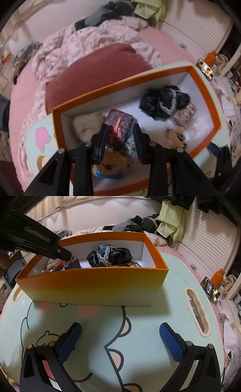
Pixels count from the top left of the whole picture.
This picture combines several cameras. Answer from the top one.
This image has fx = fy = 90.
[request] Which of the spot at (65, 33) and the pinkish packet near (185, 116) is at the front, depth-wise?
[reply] I'd say the pinkish packet near (185, 116).
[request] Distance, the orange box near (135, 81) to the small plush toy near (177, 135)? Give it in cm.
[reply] Close to 10 centimeters.
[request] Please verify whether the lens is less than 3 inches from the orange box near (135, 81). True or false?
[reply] False
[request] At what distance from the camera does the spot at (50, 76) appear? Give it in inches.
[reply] The spot at (50, 76) sits about 12 inches away.
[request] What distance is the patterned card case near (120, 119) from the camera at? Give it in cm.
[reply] Somewhere near 13 centimeters.
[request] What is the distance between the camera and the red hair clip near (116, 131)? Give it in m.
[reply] That's 0.12 meters.
